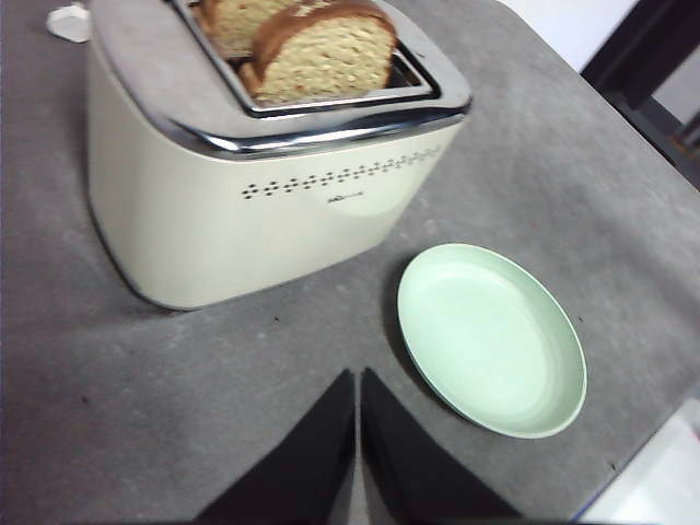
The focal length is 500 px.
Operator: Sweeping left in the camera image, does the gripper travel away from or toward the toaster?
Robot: toward
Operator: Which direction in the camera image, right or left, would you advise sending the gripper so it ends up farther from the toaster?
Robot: right
